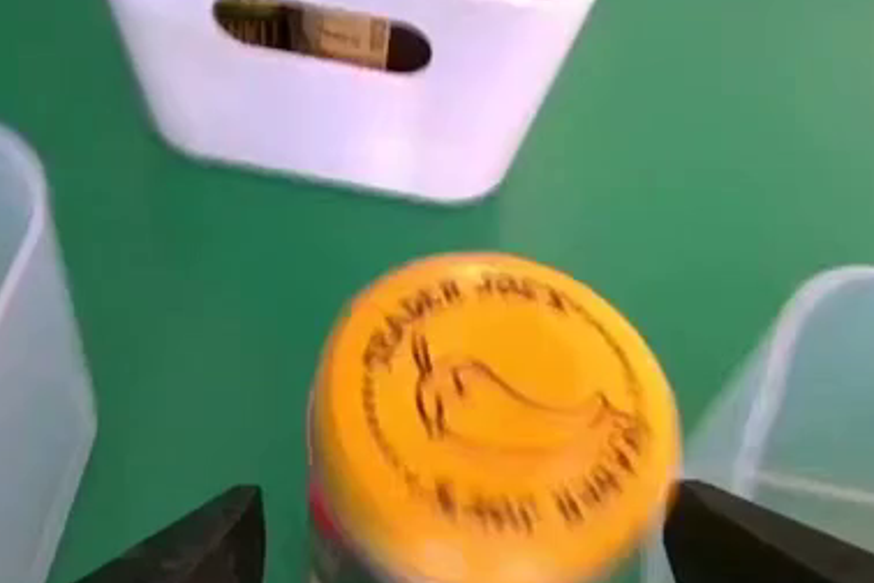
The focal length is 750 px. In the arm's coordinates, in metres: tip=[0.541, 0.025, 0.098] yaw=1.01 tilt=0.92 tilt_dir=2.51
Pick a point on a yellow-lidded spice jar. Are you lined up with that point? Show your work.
Yellow-lidded spice jar: pixel (493, 456)
Where the gripper would land if lowered straight down: (458, 526)
Gap right in the picture ≈ 0.000 m
Gap up in the picture ≈ 0.001 m
Picture right, in the arm's axes = (cos(yaw), sin(yaw)) = (cos(1.01), sin(1.01)) = (0.532, 0.847)
Picture up, in the arm's axes = (-sin(yaw), cos(yaw)) = (-0.847, 0.532)
Move = gap right × picture right + gap up × picture up = 0.000 × (0.532, 0.847) + 0.001 × (-0.847, 0.532) = (-0.001, 0.001) m
Target = tip + move = (0.541, 0.025) + (-0.001, 0.001) = (0.540, 0.026) m
Length of the move = √((-0.001)² + 0.001²) = 0.001 m
Lined up (within 0.02 m)? 0.001 < 0.02, so yes
